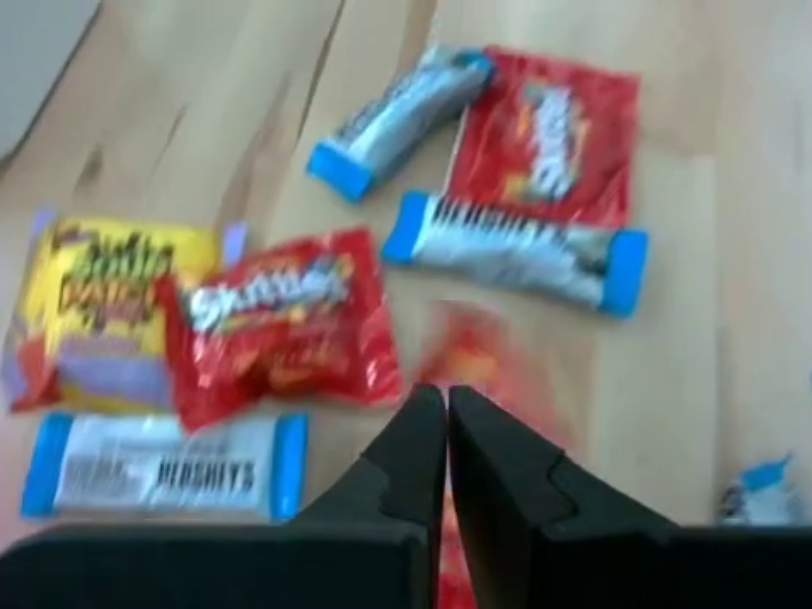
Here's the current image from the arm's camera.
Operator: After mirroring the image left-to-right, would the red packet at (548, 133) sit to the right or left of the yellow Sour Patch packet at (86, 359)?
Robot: Left.
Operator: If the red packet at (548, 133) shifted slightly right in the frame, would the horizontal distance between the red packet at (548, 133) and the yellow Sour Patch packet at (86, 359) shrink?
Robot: No.
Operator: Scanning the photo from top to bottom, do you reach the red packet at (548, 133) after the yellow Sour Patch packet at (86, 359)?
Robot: No.
